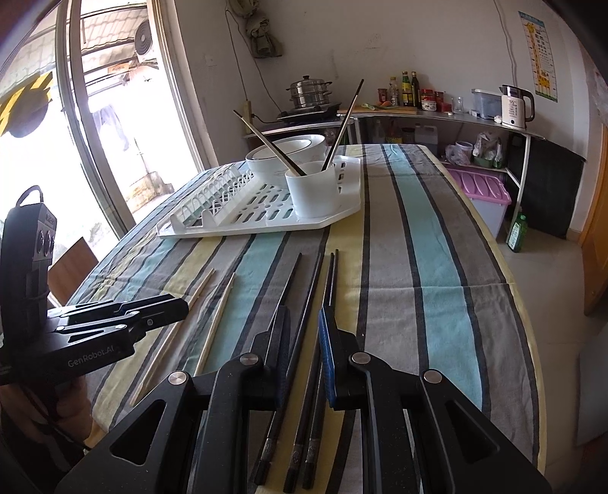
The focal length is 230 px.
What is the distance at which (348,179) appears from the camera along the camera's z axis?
1.284ft

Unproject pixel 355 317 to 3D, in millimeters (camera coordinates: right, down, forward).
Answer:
(46, 54, 193)

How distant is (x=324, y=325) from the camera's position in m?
0.103

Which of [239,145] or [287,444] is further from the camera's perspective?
[239,145]

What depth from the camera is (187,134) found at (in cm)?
113.9

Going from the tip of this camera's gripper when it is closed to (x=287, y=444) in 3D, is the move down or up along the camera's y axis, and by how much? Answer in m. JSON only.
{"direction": "down", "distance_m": 0.091}

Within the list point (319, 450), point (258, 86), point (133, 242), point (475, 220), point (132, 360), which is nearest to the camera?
point (319, 450)

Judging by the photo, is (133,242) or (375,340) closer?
(375,340)

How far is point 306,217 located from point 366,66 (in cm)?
154.3

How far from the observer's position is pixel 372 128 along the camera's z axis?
130.4 cm

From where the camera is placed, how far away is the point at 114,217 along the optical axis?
0.855 m

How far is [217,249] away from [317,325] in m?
0.194

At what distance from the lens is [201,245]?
33.9cm

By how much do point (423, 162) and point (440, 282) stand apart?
1.169ft

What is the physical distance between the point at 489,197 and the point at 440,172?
0.923 m

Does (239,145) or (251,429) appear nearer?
(251,429)

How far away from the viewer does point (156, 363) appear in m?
0.182

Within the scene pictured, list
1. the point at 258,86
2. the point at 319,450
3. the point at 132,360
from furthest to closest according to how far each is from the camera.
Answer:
the point at 258,86 > the point at 132,360 > the point at 319,450

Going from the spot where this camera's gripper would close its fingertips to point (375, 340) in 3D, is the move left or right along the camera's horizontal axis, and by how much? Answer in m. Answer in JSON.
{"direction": "right", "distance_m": 0.057}

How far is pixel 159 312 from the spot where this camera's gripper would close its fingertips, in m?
0.111

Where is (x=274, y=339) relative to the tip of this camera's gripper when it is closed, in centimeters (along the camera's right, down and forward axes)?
(-1.3, -0.2, -3.7)

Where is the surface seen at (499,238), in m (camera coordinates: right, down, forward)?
(1.253, -0.108, 1.092)

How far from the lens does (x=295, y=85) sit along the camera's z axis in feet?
3.859

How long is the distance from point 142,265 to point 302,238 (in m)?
0.282

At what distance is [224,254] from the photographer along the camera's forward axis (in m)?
0.306

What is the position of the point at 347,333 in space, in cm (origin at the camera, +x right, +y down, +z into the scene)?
(2.0, 3.4, 9.7)

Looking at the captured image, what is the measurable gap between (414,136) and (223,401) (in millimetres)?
1619
